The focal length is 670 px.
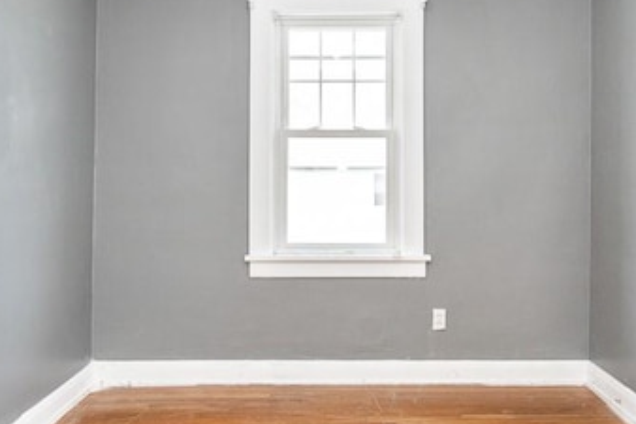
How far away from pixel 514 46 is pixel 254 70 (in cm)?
150

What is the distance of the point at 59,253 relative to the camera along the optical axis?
3.42m

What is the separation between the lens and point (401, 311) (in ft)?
12.7

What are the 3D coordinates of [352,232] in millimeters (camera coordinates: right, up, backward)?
(206, -119, -3905)

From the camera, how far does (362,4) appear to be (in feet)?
12.4

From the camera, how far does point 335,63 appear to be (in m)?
3.87

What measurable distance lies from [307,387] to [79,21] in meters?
2.35

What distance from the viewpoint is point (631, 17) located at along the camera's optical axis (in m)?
3.24

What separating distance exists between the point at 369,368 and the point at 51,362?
1.69 m

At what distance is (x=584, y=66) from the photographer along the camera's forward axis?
149 inches

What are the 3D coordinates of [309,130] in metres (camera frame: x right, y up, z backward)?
(-0.05, 0.47, -3.86)

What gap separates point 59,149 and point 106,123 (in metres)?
0.50

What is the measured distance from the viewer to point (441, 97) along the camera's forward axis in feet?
12.5

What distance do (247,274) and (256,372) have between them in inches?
22.1

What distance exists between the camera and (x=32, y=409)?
10.2 ft

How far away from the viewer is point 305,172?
388 centimetres

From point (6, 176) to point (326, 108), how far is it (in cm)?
175

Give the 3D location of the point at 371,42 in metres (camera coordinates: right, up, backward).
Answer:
(0.31, 0.98, -3.86)
